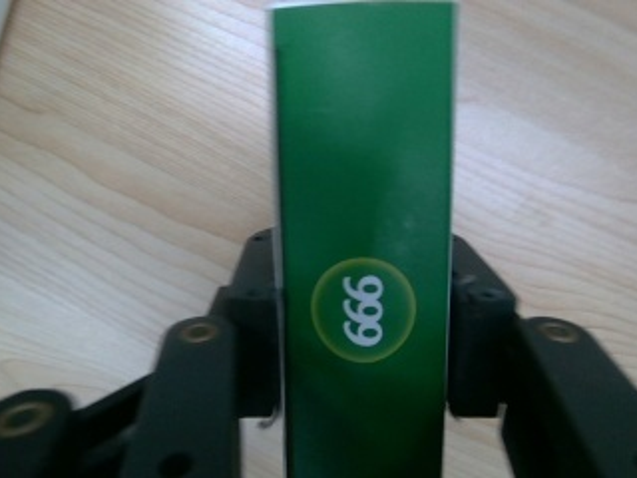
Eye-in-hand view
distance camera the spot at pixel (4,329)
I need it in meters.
0.222 meters

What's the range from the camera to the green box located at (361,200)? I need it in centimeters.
7.5 centimeters

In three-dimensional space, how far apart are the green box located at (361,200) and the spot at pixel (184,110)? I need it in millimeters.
157 millimeters

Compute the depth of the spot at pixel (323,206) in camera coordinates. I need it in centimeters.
7.5 centimeters

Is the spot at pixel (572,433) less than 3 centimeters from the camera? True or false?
False

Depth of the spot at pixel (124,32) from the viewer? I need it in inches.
7.9 inches

